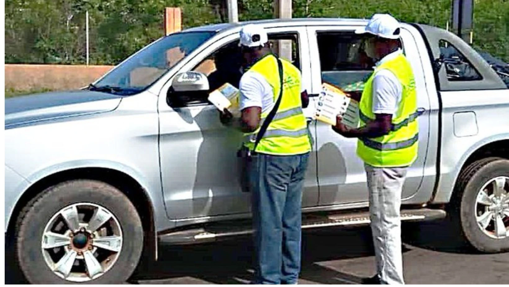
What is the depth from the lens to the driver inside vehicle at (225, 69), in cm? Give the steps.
Edges: (237, 47), (237, 87)
Actual span across the view: about 28.8 cm
Span in the image = 87 - 47 = 40 px
Focal length: about 870 px
Depth = focal length * actual span / span in the image = 870 * 28.8 / 40 = 626.4 cm
